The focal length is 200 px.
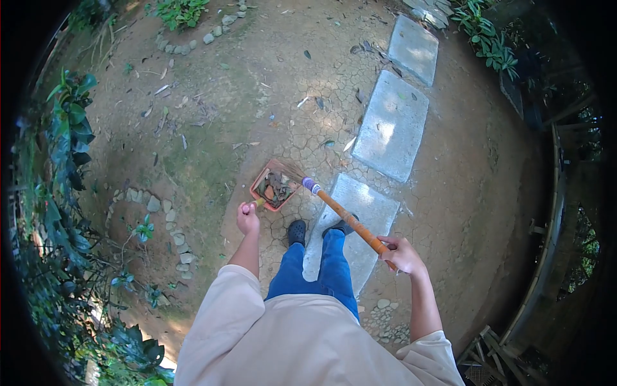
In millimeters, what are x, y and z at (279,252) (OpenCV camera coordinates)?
(-229, 382, 1346)

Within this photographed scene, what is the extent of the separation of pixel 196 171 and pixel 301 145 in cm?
77.4

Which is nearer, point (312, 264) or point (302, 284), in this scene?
point (302, 284)

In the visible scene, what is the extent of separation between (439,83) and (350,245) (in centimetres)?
183.9

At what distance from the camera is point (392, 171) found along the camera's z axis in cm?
137.9

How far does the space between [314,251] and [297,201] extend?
1.194 feet

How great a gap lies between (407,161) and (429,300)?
124.1cm

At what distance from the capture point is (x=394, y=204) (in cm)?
139.7

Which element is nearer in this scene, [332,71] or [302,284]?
[302,284]

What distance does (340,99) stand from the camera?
1339mm

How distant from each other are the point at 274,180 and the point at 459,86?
2259 millimetres

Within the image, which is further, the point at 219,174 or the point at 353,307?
the point at 219,174

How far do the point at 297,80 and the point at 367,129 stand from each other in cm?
64.1

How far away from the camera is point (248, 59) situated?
3.902 ft

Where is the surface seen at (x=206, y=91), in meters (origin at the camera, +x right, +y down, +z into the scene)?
(-0.802, -0.809, 1.190)

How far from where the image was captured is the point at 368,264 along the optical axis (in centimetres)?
140.3

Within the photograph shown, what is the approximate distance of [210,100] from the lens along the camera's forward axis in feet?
3.915

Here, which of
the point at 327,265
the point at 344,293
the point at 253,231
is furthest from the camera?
the point at 327,265

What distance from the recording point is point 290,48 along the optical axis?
1.264 meters

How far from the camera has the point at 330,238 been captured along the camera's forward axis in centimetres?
119.1

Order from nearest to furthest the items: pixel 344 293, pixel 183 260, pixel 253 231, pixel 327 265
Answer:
pixel 253 231 < pixel 344 293 < pixel 327 265 < pixel 183 260

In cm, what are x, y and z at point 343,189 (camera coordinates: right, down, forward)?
(21.7, -6.2, 133.3)

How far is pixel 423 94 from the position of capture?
4.632ft
